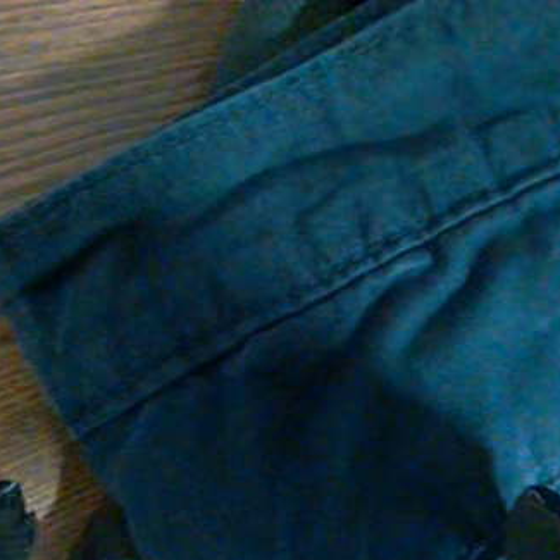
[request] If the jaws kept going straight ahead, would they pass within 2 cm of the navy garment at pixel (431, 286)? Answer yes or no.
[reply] No
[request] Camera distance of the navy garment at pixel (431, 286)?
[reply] 10.1 cm
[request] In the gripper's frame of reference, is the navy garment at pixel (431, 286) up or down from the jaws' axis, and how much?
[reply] 3.3 cm up
